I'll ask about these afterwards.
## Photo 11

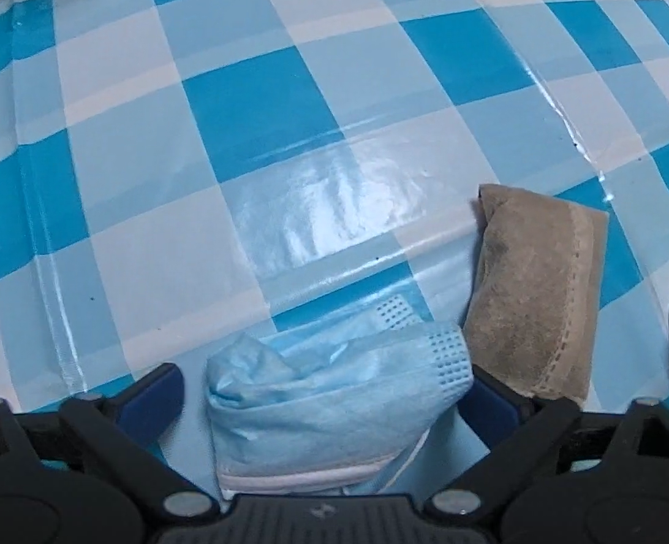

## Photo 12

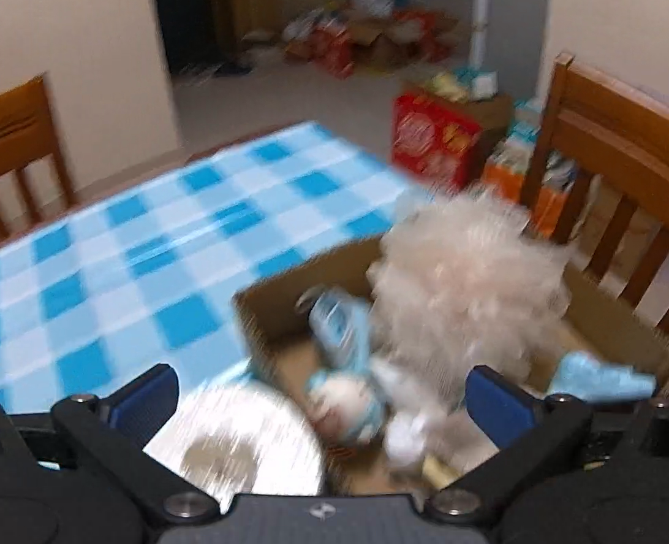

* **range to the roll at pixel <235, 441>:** 9 in
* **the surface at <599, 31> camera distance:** 50 in
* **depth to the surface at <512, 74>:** 75 in
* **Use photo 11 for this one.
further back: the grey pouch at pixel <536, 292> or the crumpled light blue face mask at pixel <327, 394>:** the grey pouch
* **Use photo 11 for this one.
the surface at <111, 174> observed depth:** 7 in
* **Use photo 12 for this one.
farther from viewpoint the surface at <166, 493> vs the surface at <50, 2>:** the surface at <50, 2>
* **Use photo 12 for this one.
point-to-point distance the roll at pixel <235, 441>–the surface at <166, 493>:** 7 in
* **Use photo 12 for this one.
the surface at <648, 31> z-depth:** 44 in
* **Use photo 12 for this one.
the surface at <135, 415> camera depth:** 4 in
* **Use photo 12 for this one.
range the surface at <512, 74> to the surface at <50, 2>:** 81 in
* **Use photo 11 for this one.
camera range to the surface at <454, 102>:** 8 in
